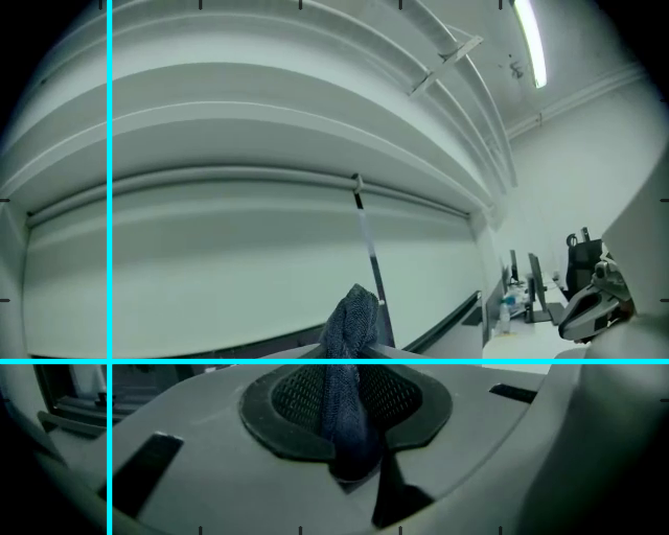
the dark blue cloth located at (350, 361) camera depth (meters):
0.092
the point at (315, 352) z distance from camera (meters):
0.092
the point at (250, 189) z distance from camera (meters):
0.510
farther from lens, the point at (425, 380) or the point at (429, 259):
point at (429, 259)
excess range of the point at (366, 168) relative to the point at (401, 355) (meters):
0.603
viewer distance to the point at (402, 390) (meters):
0.063
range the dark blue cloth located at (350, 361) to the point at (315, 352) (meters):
0.023
